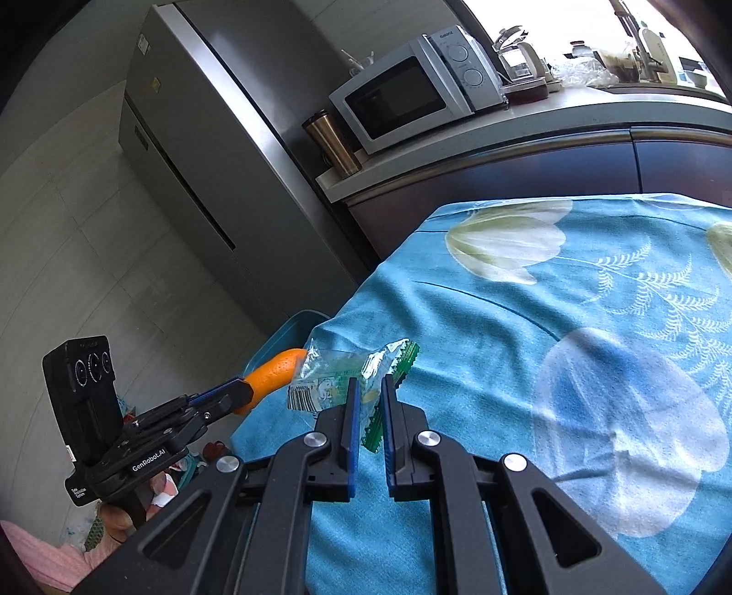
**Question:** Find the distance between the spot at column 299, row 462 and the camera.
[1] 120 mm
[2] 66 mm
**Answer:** 2

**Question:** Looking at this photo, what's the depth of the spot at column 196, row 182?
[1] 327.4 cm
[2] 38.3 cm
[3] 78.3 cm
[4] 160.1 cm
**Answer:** 3

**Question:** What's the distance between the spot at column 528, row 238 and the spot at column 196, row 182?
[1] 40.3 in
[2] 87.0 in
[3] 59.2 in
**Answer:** 1

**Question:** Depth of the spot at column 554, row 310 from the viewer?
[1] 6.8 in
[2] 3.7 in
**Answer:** 1

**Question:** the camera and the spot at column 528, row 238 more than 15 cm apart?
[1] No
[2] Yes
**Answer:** 2

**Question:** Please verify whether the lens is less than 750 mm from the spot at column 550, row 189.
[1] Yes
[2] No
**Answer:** 1

